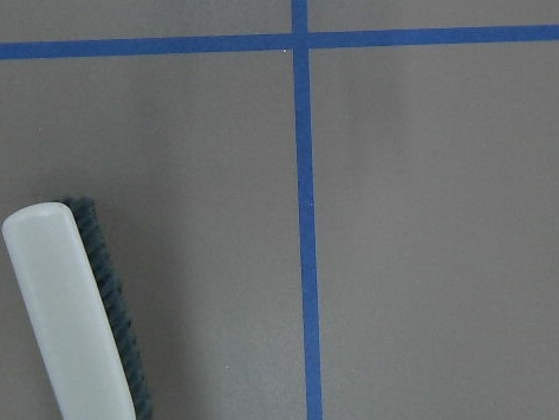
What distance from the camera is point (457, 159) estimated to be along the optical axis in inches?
13.71

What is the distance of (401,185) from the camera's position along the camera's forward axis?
1.142 ft

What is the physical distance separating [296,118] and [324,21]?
6.3 centimetres

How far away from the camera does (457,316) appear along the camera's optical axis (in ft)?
1.158

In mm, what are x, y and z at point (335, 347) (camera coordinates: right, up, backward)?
(36, -88, -352)

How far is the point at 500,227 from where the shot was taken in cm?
35.1

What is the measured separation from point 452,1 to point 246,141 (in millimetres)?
157

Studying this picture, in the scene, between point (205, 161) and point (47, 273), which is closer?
point (47, 273)

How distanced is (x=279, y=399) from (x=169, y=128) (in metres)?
0.186

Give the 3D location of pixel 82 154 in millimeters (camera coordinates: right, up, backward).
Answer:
(-123, 35, -341)

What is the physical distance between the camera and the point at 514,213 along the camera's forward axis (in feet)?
1.152

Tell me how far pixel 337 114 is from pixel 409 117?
0.046 m

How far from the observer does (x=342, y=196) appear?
0.347m

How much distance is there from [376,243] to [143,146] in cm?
15.9

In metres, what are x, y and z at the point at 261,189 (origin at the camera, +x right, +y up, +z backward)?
(-0.011, 0.013, -0.345)

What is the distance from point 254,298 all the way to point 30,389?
0.153 m

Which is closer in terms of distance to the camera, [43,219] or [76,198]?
[43,219]

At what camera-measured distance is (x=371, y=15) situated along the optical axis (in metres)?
0.342

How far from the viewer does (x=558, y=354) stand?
0.356 m

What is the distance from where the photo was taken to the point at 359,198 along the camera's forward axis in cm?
34.8

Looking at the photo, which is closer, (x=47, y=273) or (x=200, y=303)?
(x=47, y=273)
